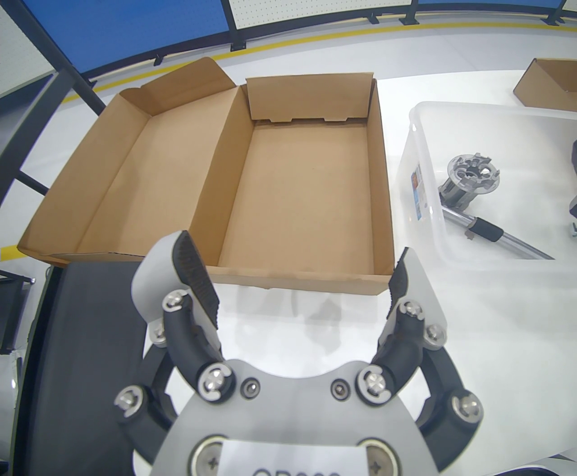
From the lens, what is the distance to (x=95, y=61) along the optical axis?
1527 millimetres

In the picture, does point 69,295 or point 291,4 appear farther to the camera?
point 291,4

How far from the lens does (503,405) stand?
0.621 feet

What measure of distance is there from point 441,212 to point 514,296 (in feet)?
0.508

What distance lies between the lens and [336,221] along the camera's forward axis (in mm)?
300

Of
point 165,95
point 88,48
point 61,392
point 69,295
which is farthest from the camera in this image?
point 88,48

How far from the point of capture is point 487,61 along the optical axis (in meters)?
1.116

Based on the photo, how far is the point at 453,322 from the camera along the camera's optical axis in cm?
22.9

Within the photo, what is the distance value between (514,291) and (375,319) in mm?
168

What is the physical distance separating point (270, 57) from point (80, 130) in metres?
1.501

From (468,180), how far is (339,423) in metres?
0.291

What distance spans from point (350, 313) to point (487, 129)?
28.6 cm

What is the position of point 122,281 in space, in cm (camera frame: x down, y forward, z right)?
(6.0, 30.4, -23.3)

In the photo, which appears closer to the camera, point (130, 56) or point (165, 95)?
point (165, 95)

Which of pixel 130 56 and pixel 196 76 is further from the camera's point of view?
pixel 130 56

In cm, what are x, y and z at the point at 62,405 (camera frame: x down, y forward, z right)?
(21.2, 24.4, -28.3)

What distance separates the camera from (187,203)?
0.868 ft

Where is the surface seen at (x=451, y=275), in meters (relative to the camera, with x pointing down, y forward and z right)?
(0.042, 0.249, 0.200)

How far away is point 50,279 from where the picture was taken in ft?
1.034

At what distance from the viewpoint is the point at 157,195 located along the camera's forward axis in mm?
290

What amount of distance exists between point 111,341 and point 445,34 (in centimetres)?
218.3

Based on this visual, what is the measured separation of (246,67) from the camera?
1.540 m

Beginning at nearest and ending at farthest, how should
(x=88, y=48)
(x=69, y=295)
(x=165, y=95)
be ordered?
1. (x=69, y=295)
2. (x=165, y=95)
3. (x=88, y=48)
